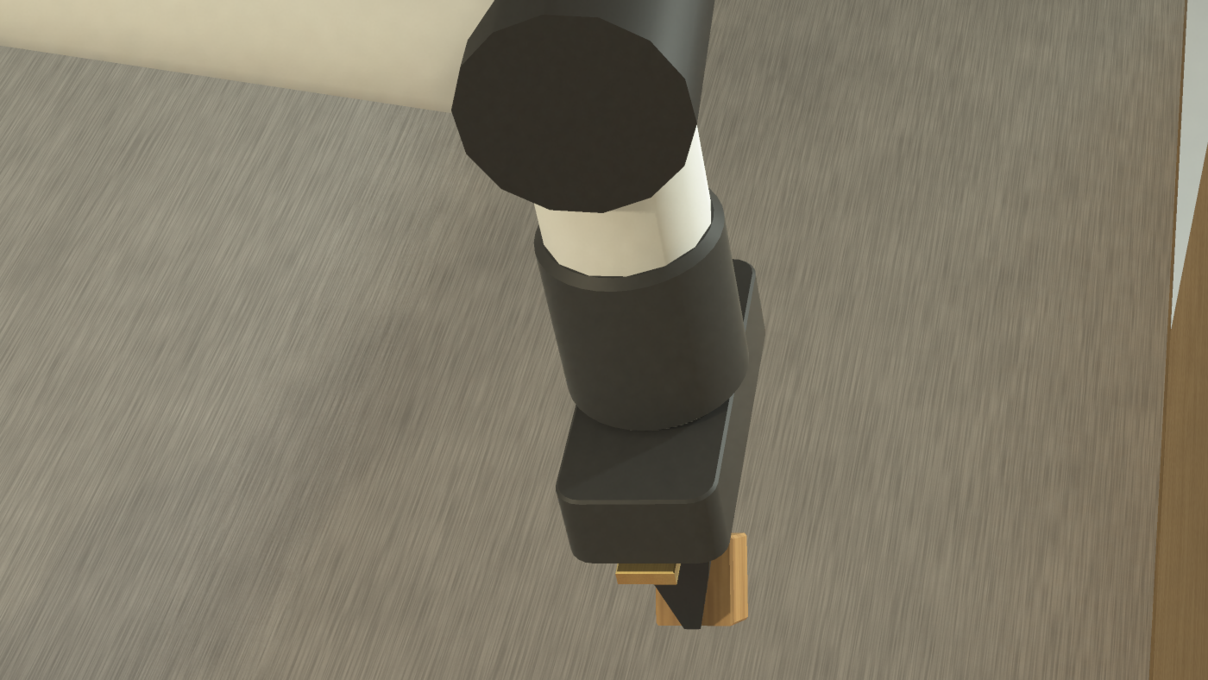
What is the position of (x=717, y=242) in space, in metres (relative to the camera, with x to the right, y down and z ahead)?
(0.036, -0.031, 0.774)

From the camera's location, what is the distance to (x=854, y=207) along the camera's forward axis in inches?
55.58

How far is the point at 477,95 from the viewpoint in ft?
2.33

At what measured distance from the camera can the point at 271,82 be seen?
738 millimetres

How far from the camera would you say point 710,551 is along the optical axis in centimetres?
79.3

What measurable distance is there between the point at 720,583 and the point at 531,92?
0.24 meters

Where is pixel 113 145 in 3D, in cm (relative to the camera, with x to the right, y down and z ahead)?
(-29.3, -11.6, 146.1)

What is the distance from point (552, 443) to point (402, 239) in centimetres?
18.9

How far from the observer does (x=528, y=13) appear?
693 mm

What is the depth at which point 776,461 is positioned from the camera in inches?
49.48

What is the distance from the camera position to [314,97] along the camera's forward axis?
149.5cm

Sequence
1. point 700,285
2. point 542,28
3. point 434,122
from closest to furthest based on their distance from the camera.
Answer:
point 542,28, point 700,285, point 434,122

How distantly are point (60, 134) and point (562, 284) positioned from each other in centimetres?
77.1

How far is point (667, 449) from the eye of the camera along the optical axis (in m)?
0.80

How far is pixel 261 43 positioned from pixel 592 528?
0.628 feet

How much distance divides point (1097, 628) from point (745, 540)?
0.34 metres

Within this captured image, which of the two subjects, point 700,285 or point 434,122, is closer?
point 700,285

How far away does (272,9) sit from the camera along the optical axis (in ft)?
2.34

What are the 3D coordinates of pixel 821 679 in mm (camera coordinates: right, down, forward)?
(102, 159, 1148)

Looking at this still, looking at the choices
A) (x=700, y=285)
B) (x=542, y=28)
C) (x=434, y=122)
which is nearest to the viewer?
(x=542, y=28)

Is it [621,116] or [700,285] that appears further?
[700,285]

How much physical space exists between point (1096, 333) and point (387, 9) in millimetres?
704

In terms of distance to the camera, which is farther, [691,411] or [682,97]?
[691,411]
